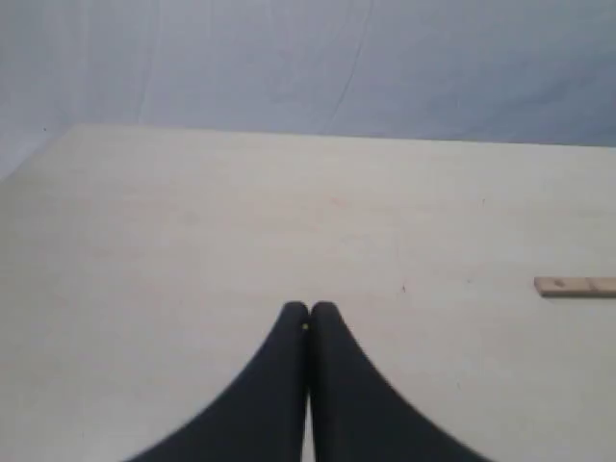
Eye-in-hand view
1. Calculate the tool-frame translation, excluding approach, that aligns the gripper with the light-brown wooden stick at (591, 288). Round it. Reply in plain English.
In the end effector's frame, pointing the fingers straight at the light-brown wooden stick at (591, 288) calls for a shift of 0.24 meters to the right and 0.13 meters down.
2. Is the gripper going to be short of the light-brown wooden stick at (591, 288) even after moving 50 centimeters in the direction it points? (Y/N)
N
